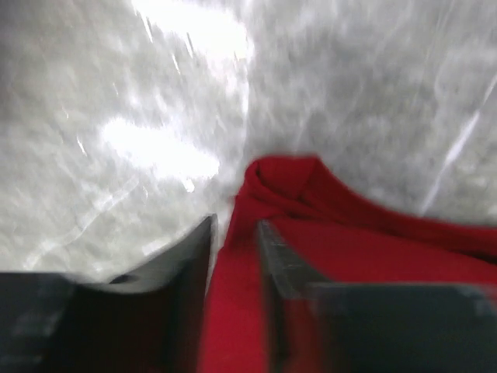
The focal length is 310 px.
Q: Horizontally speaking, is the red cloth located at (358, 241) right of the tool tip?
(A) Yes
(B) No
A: (A) Yes
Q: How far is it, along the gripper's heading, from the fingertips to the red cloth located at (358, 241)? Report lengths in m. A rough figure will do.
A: 0.01 metres
